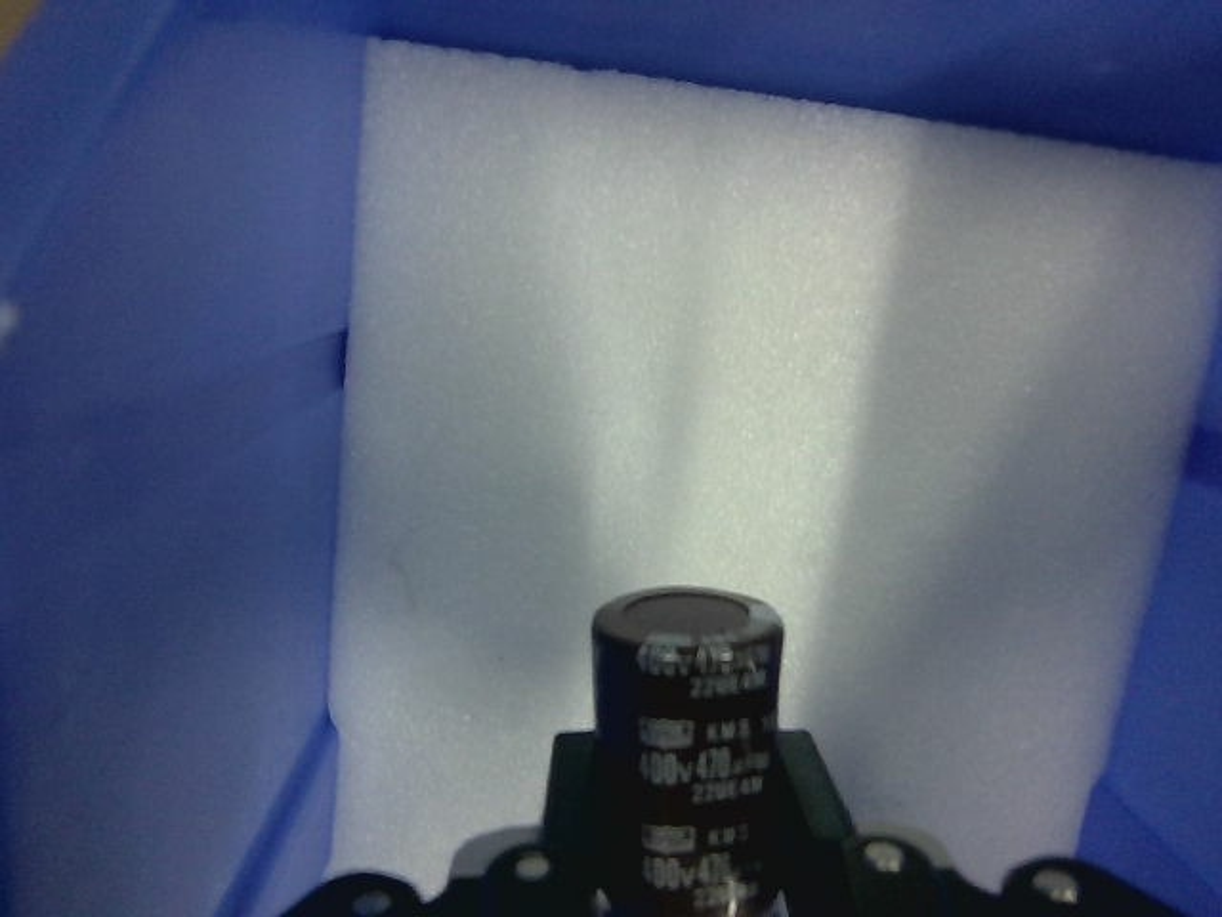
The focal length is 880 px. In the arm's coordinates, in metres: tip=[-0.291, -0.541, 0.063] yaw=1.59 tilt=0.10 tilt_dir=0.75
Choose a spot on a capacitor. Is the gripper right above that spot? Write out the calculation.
Capacitor: at (684, 658)
Going straight down, the gripper lands at: (682, 784)
Error right in the picture ≈ -0.002 m
Error up in the picture ≈ 0.034 m
Picture right, in the arm's axes = (cos(yaw), sin(yaw)) = (cos(1.59), sin(1.59)) = (-0.019, 1.000)
Picture up, in the arm's axes = (-sin(yaw), cos(yaw)) = (-1.000, -0.019)
Move = error right * picture right + error up * picture up = -0.002 * (-0.019, 1.000) + 0.034 * (-1.000, -0.019) = (-0.034, -0.003) m
New position = tip + move = (-0.291, -0.541) + (-0.034, -0.003) = (-0.325, -0.544) m
Distance to move = sqrt((-0.034)^2 + (-0.003)^2) = 0.034 m
Lined up (within 0.02 m)? 0.034 >= 0.02, so no
